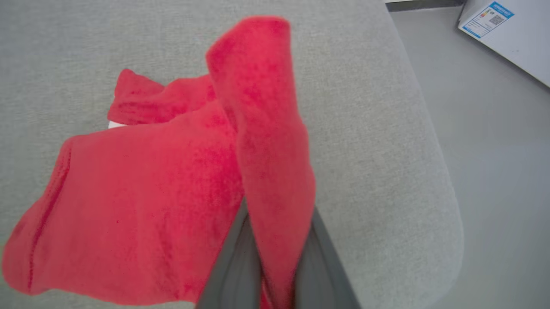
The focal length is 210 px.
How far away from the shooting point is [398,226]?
0.187m

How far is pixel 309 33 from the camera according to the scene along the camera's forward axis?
206mm

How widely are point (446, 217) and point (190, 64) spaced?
0.909 ft

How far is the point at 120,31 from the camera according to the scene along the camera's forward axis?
190mm

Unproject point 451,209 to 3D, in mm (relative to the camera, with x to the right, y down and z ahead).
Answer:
(169, 54, 196)

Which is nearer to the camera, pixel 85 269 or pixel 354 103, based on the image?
pixel 85 269

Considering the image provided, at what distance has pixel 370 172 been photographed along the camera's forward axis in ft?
0.625

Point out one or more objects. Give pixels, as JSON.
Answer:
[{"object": "grey floor", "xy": [493, 128]}]

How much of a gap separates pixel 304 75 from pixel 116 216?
0.183 metres

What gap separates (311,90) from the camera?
195 millimetres

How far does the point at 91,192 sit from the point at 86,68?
12.2cm

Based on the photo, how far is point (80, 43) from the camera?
185 millimetres

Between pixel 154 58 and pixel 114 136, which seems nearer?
pixel 114 136

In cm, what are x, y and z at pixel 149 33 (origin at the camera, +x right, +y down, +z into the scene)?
(-11.6, -11.1, 19.1)

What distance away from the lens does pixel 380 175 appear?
19.1 centimetres

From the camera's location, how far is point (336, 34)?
8.21 inches

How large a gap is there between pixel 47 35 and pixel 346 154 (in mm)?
302

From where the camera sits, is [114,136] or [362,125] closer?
[114,136]
